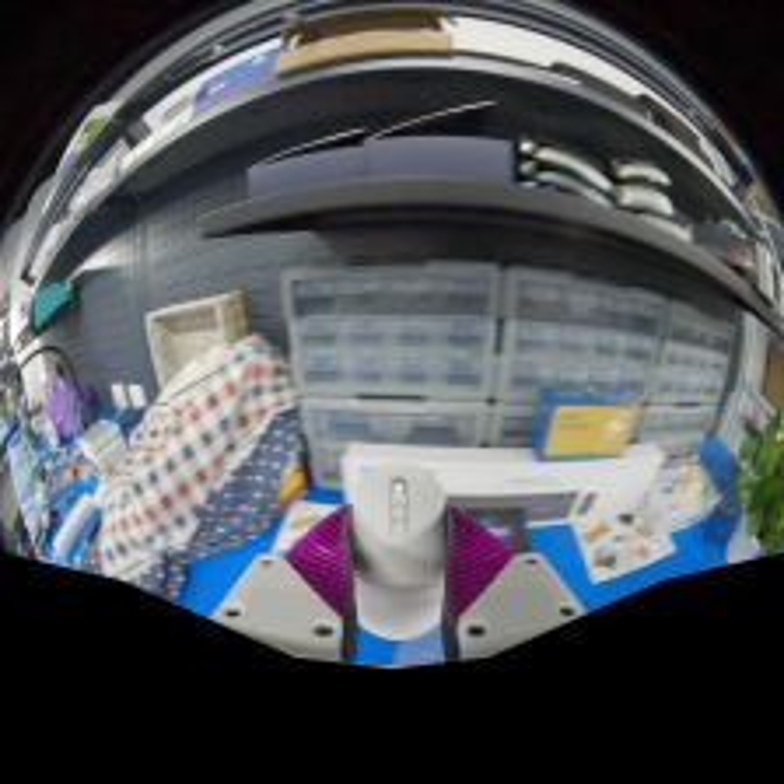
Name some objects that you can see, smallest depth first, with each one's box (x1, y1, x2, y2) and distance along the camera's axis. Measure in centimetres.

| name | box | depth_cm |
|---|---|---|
| gray storage box | [364, 136, 514, 182] | 22.9 |
| gray storage box | [245, 147, 364, 200] | 24.6 |
| blue and yellow box | [532, 388, 640, 462] | 34.4 |
| clear plastic drawer cabinet | [497, 270, 665, 406] | 35.6 |
| checkered cloth | [98, 336, 294, 581] | 37.0 |
| long white box | [340, 444, 665, 525] | 38.7 |
| checkered cloth | [77, 410, 301, 602] | 40.2 |
| clear plastic drawer cabinet | [284, 262, 500, 399] | 40.3 |
| clear plastic drawer cabinet | [301, 399, 486, 486] | 46.7 |
| sticker sheet | [273, 500, 336, 556] | 47.6 |

